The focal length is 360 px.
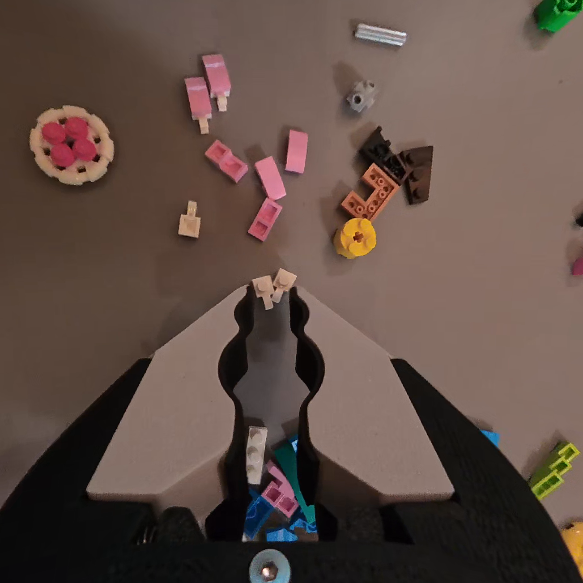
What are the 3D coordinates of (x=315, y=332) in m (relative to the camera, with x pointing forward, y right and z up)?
(0.106, 0.007, -0.013)

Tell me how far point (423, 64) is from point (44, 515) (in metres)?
0.215

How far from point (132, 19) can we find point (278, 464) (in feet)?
0.638

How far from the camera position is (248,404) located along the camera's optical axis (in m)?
0.153

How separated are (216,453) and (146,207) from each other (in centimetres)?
11.3

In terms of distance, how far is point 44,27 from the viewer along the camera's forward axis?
143 mm

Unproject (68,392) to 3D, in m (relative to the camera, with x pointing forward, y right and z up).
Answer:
(0.137, -0.090, -0.041)

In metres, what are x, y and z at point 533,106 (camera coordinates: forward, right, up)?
(0.193, 0.118, 0.089)

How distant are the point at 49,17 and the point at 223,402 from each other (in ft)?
0.541

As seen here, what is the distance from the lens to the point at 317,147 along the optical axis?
0.167 meters

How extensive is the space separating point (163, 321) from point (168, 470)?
0.298ft

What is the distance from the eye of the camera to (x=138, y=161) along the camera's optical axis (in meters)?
0.149

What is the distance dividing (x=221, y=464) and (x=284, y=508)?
0.344 feet

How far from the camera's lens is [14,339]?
0.438 feet

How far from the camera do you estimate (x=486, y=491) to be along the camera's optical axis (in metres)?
0.063

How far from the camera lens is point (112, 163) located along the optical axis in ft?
0.479

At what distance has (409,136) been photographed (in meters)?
0.177

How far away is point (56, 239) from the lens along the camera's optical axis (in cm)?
14.0

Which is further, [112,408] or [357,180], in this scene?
[357,180]
